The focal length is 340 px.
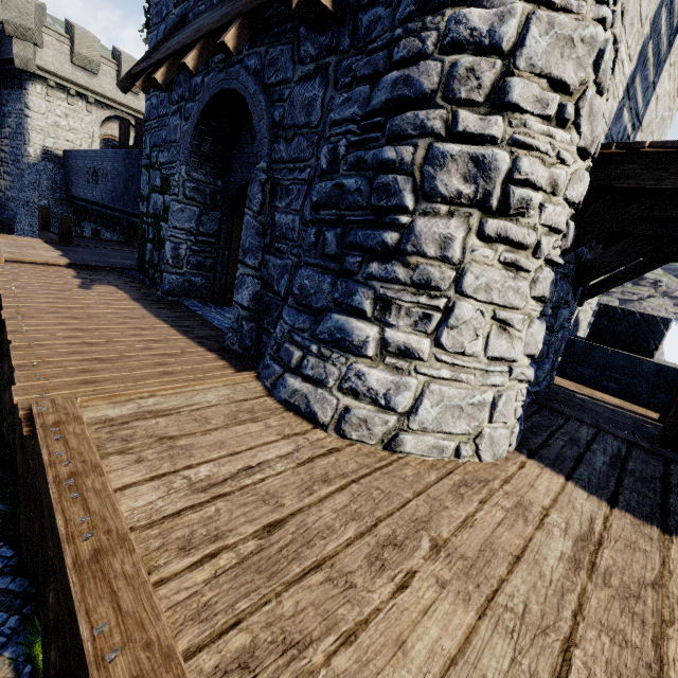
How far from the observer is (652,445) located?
5156 millimetres

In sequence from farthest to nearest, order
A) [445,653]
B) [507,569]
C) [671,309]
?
1. [671,309]
2. [507,569]
3. [445,653]

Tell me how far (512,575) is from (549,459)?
221 centimetres

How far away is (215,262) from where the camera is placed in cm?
823

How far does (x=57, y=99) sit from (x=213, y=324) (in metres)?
24.0

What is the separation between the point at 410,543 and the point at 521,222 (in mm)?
2919

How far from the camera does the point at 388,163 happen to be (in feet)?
11.0

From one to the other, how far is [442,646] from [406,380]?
6.56 ft

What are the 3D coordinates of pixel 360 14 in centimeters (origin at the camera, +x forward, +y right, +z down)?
(384, 25, -368)

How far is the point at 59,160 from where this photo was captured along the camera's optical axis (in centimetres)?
2117

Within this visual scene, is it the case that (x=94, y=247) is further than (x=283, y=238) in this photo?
Yes

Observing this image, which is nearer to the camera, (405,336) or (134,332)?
(405,336)

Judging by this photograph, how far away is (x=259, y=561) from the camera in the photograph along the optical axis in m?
2.07

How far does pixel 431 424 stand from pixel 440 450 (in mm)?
341

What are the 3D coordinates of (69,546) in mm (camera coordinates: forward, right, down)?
(1882, -1497, 1150)

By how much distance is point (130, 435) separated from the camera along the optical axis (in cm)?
291

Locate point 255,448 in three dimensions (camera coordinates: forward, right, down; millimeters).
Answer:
(3109, -763, 1006)

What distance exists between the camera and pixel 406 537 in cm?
249

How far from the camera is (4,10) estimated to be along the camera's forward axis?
17.3m

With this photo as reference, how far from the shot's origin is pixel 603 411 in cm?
664

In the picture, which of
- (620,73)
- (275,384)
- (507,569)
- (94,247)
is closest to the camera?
(507,569)

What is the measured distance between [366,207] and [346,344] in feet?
4.90

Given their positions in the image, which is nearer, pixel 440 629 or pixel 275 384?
pixel 440 629
